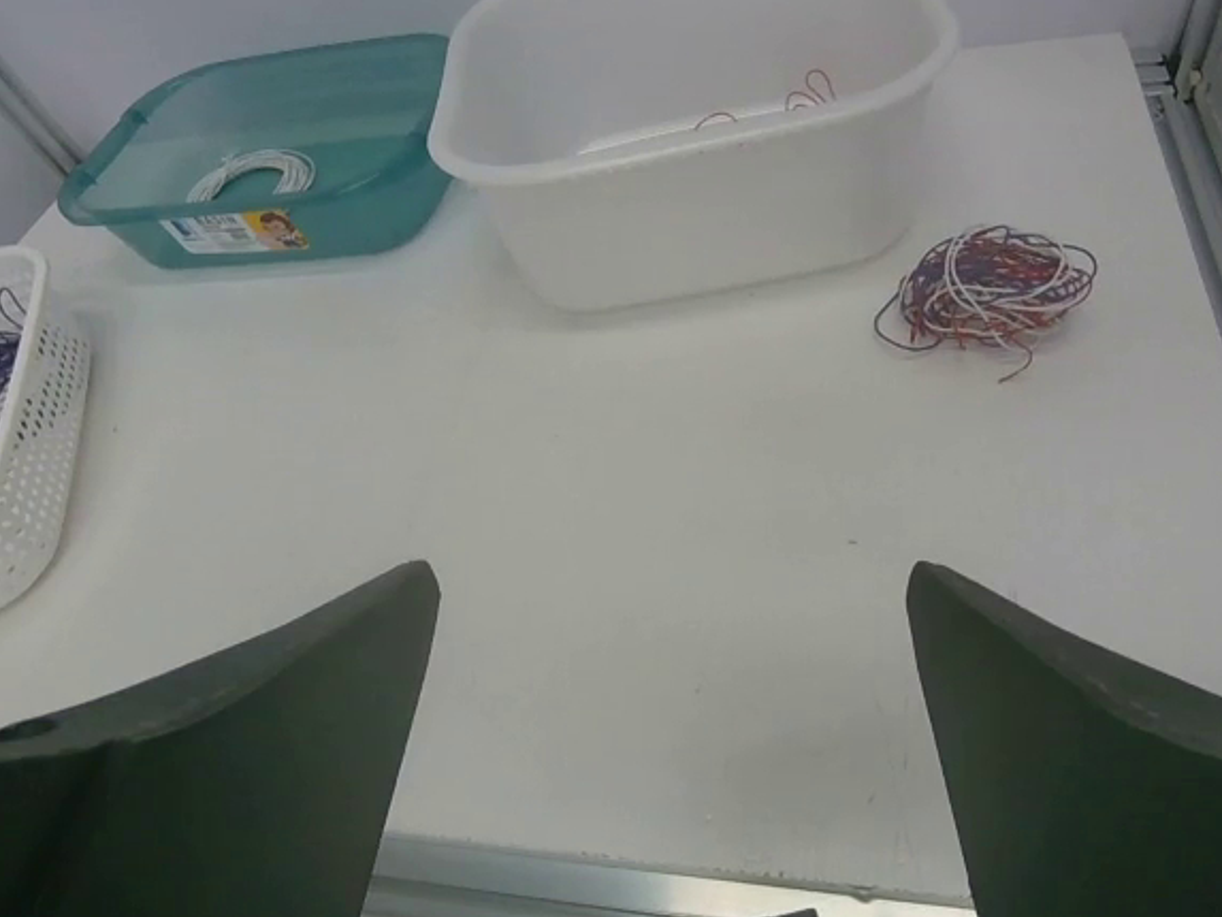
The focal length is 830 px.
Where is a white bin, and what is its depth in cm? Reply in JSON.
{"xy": [587, 77], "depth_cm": 71.1}
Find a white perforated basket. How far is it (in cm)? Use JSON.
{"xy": [33, 455], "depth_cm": 58.3}
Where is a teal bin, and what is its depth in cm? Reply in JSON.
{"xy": [340, 109], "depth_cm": 84.9}
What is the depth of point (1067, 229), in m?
0.59
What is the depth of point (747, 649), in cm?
45.1
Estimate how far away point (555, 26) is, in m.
0.68
